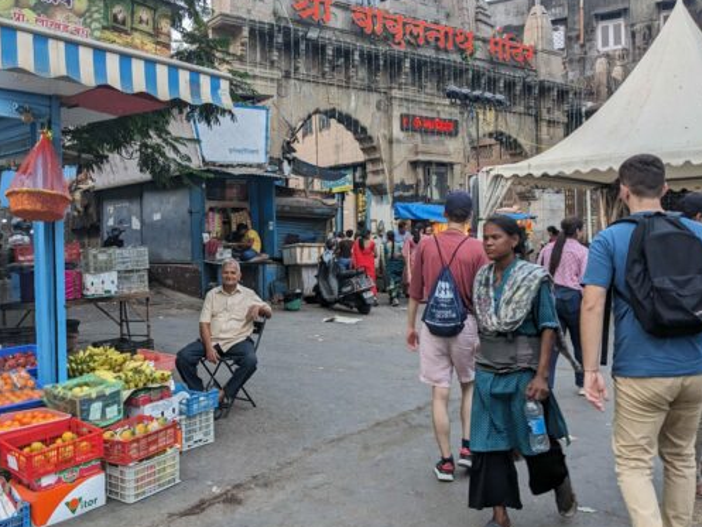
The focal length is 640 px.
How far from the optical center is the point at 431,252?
4200 millimetres

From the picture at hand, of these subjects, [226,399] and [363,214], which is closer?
[226,399]

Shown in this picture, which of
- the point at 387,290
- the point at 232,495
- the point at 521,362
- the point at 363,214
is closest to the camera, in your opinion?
the point at 521,362

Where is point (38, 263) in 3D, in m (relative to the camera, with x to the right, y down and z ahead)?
(-2.37, 0.00, 4.76)

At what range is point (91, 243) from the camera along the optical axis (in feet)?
56.0

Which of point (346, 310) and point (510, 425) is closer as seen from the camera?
point (510, 425)

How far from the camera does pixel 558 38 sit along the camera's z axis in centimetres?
2964

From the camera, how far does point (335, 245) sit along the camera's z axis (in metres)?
13.9

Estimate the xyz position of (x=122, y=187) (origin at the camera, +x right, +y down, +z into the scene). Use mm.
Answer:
(-5685, -1896, 15615)

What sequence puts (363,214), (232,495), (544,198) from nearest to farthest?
(232,495) → (363,214) → (544,198)

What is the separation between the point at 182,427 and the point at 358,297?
8.07 m

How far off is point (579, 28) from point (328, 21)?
1554 centimetres

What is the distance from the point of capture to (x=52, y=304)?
4.86 m

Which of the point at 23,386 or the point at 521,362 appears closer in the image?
the point at 521,362

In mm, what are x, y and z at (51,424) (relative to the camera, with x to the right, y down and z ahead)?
(-1943, 1045, 4084)

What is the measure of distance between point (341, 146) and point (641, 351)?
21.7 m

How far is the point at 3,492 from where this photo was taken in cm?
369

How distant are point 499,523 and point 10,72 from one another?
425cm

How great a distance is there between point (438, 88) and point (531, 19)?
21.7 ft

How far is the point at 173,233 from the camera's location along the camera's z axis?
14.2 metres

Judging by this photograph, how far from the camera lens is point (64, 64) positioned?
4.10 m

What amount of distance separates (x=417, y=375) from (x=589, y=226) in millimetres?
8173

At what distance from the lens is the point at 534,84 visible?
23.5 metres
